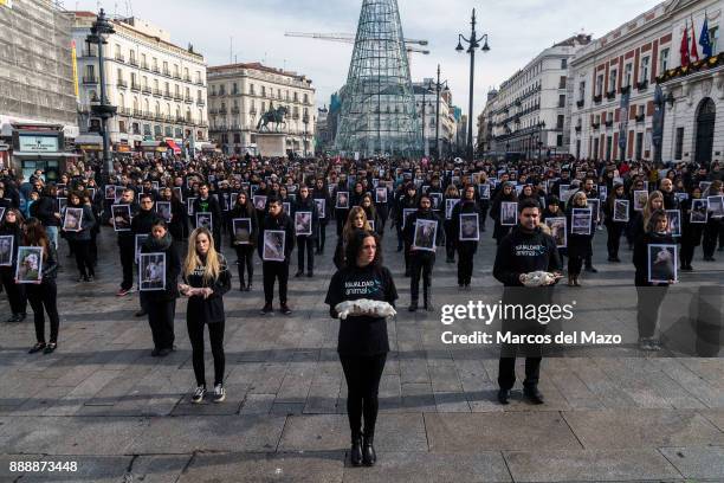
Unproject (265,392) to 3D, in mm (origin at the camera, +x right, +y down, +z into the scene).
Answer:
(-976, 1526, 5402)

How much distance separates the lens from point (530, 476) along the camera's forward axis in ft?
12.8

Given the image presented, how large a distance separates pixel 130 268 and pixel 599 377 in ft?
24.8

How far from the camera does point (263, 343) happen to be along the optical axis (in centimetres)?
682

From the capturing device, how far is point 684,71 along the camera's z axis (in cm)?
3136

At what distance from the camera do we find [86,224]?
10000 millimetres

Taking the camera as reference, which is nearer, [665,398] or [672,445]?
[672,445]

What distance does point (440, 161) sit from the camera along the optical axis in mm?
35781

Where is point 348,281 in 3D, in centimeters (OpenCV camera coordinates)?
(-10, 30, 405)

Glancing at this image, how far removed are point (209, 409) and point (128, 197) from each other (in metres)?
6.59

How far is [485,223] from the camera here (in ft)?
58.1

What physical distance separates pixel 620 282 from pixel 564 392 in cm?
514

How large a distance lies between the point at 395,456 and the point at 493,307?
15.2 feet

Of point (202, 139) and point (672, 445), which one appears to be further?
point (202, 139)

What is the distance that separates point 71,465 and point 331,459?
2.02 metres

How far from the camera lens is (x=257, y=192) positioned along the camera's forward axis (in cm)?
1468

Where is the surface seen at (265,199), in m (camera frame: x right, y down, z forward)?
(-2.47, -1.07, 13.66)

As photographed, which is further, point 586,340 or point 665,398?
point 586,340

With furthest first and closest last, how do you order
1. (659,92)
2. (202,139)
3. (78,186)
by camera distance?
(202,139), (659,92), (78,186)

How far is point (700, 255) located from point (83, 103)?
189ft

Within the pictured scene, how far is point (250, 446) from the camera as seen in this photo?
439 centimetres

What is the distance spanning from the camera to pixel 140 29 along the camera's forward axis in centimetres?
6306

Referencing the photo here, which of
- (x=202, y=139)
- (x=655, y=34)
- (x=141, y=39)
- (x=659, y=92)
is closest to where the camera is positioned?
(x=659, y=92)
